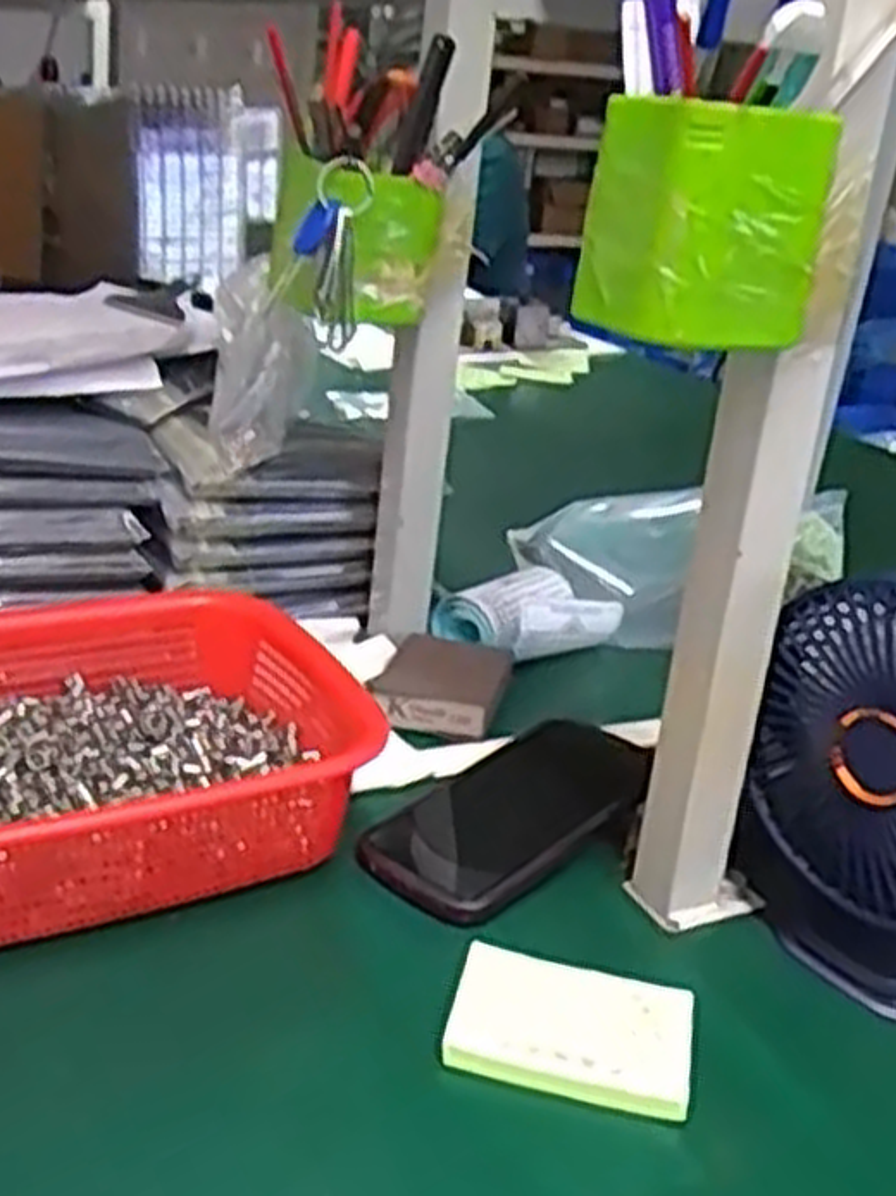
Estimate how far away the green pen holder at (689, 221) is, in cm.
47.3
